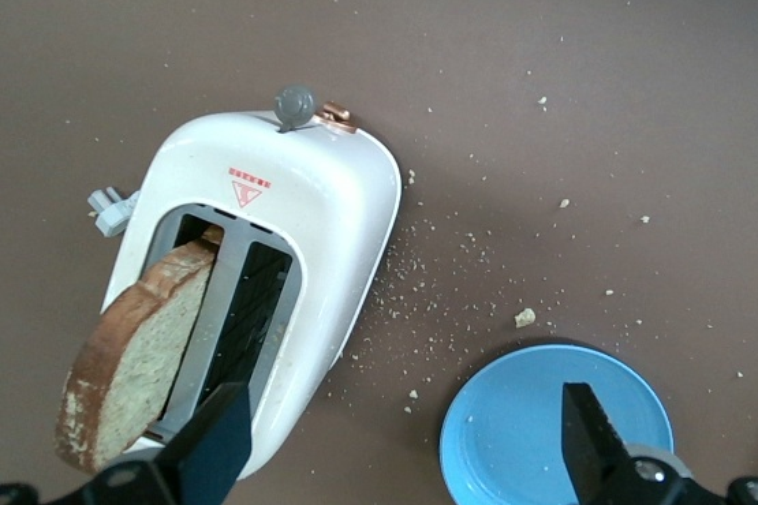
How far is the blue plate at column 501, row 464 from my fingertips? Report lengths in inches. Leave out the unit. 14.4
Is the slice at column 123, row 373 inside 10 inches of the manipulator's finger tips? (Y/N) Y.
